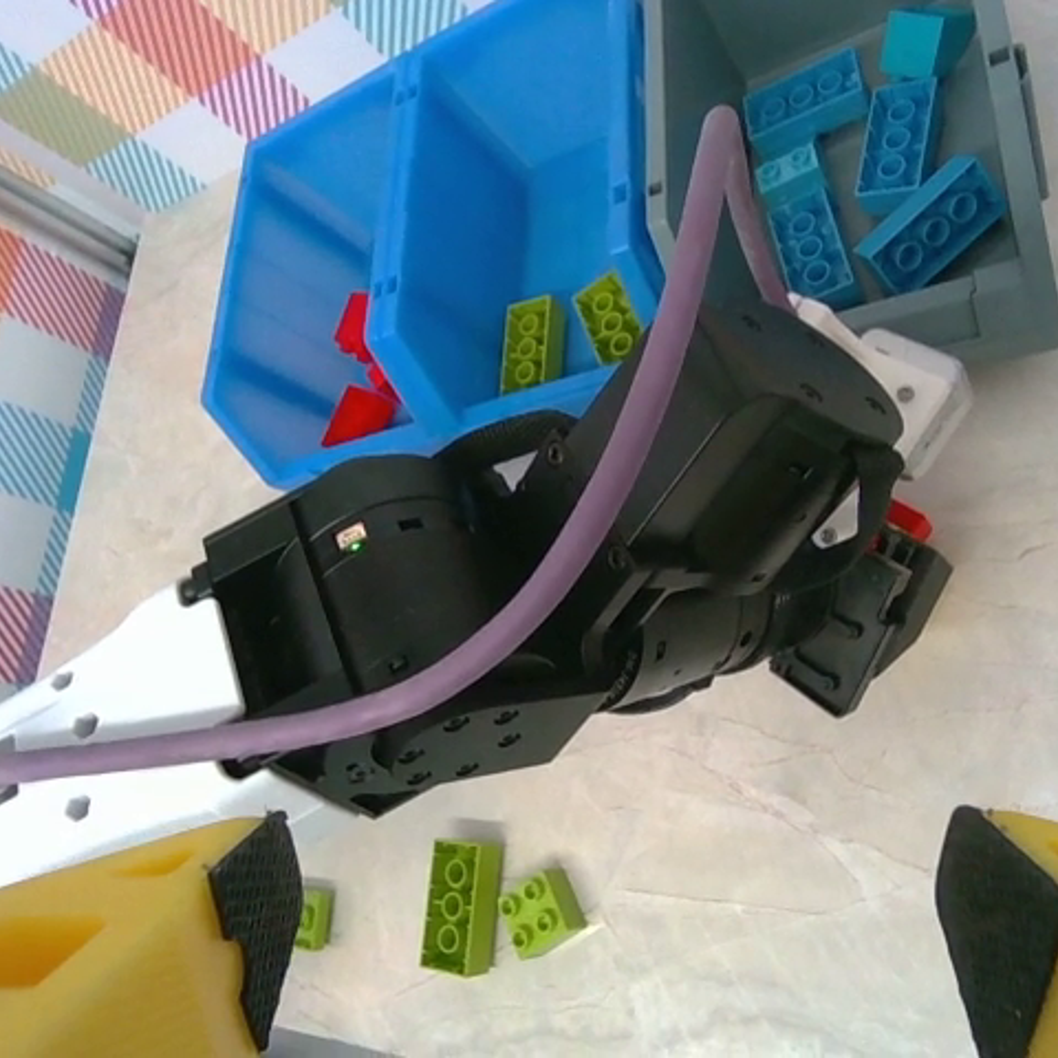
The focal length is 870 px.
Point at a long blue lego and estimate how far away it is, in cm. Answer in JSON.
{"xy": [904, 120], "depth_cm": 43.2}
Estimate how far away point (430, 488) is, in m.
0.21
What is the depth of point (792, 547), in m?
0.22
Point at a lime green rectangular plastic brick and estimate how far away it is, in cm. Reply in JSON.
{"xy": [463, 891], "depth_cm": 45.1}
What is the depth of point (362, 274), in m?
0.66
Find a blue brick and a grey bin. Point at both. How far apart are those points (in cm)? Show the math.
Blue brick: pixel (957, 203), depth ≈ 40.6 cm
Grey bin: pixel (713, 49), depth ≈ 47.6 cm
Gap in the image plane ≈ 15.5 cm
Depth gap = 47.6 − 40.6 = 7.0 cm
Total distance = √(gap in the image plane² + depth gap²) = √(15.5² + 7.0²) = 17.0 cm
